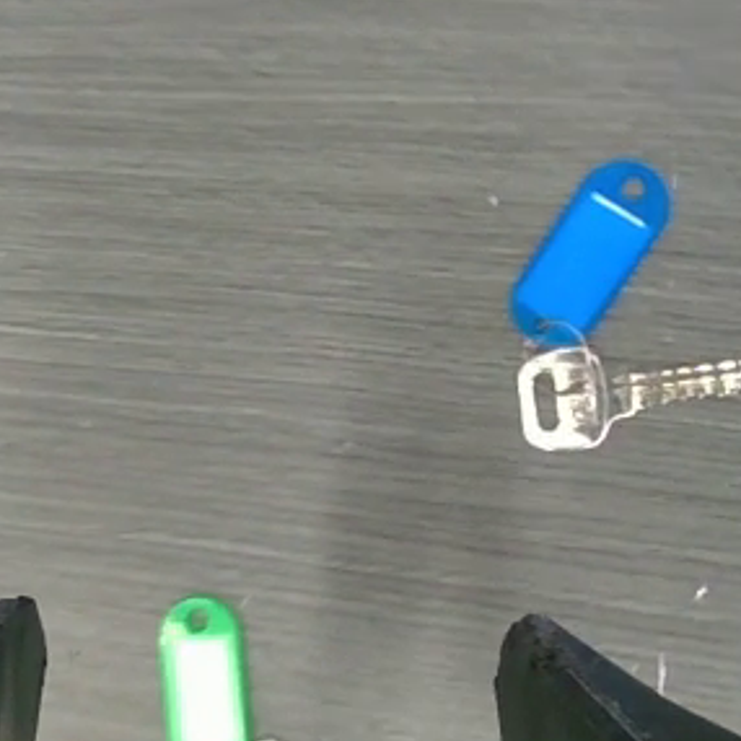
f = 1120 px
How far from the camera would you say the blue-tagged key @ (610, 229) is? 26.6 cm
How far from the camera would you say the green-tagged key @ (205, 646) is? 29.5 cm
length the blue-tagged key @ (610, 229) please 4.9 cm
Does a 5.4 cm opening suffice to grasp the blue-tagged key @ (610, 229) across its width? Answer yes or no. yes
